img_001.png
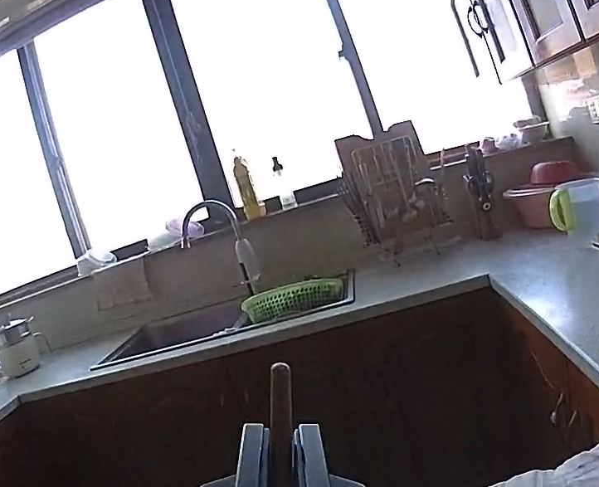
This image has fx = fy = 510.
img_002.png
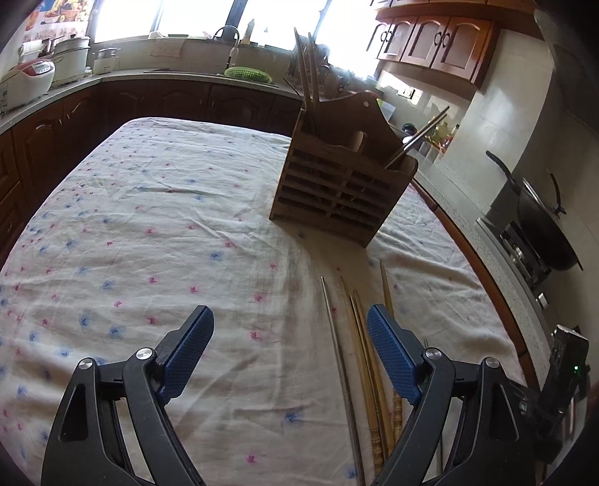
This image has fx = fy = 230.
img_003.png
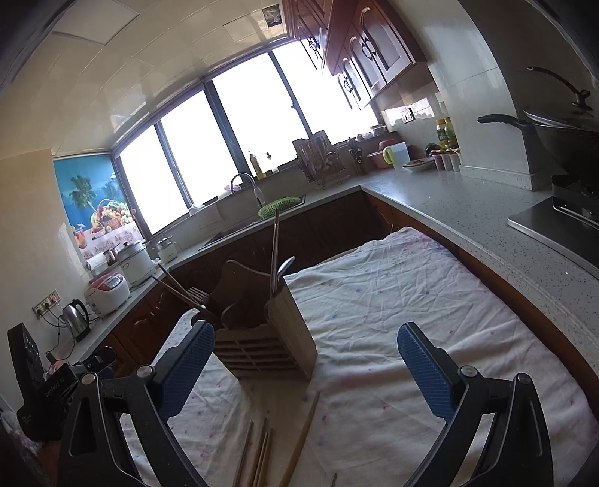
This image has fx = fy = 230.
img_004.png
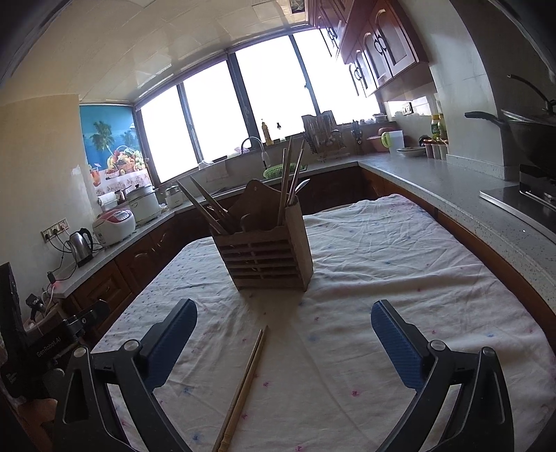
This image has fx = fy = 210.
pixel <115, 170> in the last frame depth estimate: 1.6 m
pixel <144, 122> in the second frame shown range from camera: 0.4 m
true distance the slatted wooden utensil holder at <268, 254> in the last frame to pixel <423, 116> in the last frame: 1.4 m
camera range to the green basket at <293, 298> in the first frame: 1.3 m
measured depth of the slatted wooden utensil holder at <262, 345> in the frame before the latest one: 0.3 m
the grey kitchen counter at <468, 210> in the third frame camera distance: 0.4 m
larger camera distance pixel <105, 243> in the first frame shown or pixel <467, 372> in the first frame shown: Pixel <105, 243> in the first frame shown
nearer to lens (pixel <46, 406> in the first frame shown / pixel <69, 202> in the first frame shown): Pixel <46, 406> in the first frame shown
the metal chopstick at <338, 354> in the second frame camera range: 0.2 m
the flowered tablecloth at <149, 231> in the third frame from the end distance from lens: 0.2 m
